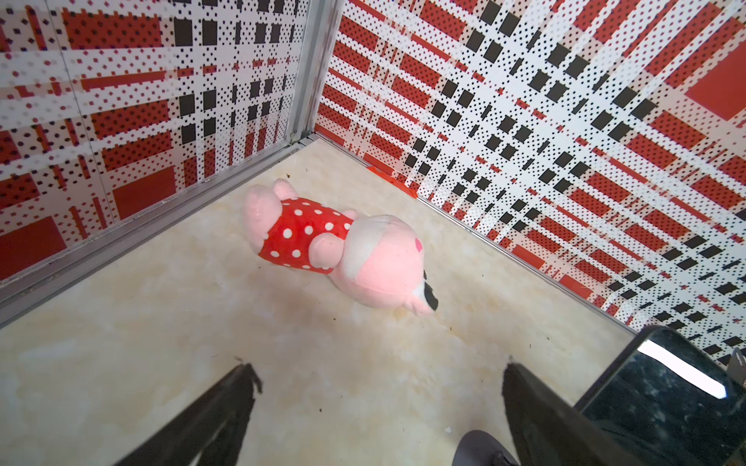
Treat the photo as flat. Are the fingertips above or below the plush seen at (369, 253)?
Below.
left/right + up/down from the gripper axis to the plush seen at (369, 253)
0.5 cm left / 3.6 cm down.
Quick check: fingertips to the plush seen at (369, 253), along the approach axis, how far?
14.2 cm.
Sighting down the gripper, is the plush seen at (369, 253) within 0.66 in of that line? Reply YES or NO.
NO.
